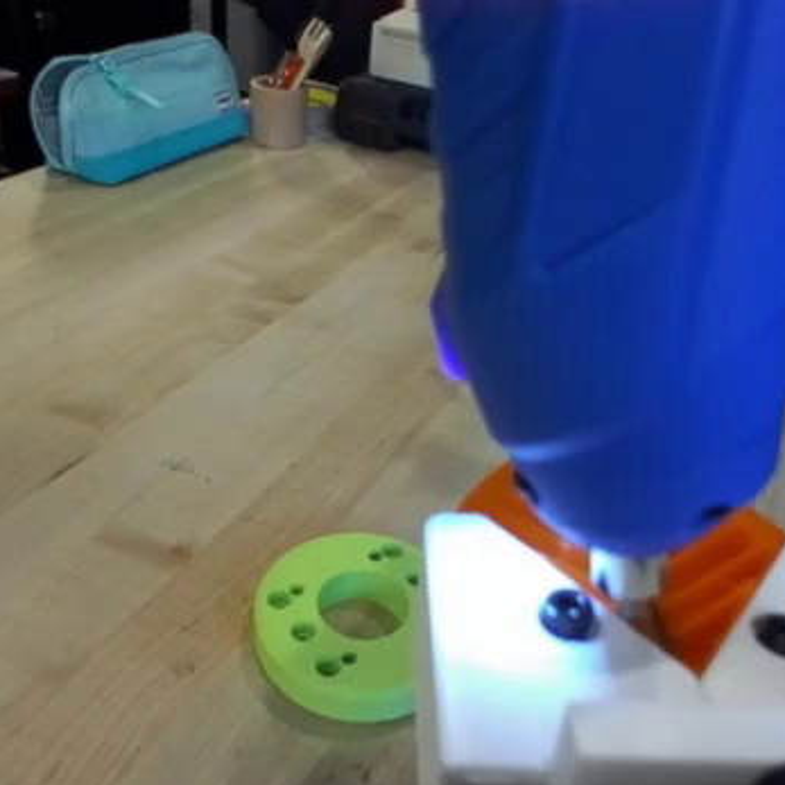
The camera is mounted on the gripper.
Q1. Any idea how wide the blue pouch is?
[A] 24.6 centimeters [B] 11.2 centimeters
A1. [B]

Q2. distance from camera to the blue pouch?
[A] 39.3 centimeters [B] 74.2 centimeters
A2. [B]

